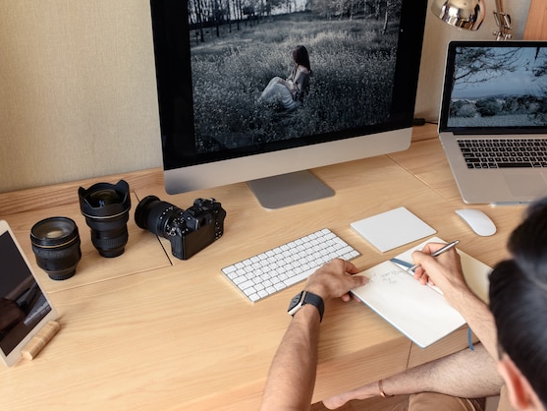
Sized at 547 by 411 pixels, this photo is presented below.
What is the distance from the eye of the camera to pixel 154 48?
1075 millimetres

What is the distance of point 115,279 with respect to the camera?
110cm

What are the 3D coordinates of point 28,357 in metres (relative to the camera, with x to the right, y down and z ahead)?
(-0.39, 0.24, 0.91)

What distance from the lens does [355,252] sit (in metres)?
1.19

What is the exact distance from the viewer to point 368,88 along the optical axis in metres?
1.35

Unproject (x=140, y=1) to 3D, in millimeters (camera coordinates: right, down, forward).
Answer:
(-283, -435, 1239)

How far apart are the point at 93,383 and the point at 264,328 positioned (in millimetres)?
289

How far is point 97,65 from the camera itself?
1258mm

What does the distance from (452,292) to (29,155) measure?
3.07ft

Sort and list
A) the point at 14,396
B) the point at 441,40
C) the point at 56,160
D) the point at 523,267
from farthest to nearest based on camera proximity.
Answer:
the point at 441,40, the point at 56,160, the point at 14,396, the point at 523,267

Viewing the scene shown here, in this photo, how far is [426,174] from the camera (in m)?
1.51

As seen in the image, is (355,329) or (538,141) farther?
(538,141)

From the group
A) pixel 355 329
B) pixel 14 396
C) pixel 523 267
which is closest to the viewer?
pixel 523 267

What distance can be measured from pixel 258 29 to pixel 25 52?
481 mm

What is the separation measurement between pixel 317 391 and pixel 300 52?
683mm

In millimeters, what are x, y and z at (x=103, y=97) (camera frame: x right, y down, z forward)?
(-379, -240, 1295)

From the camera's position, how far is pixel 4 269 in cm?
92

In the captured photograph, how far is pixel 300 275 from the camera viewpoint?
111 cm

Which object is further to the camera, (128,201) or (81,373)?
(128,201)

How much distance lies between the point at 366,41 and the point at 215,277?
0.62m

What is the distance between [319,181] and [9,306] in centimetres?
78

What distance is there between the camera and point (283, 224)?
50.5 inches

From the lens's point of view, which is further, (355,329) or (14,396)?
(355,329)
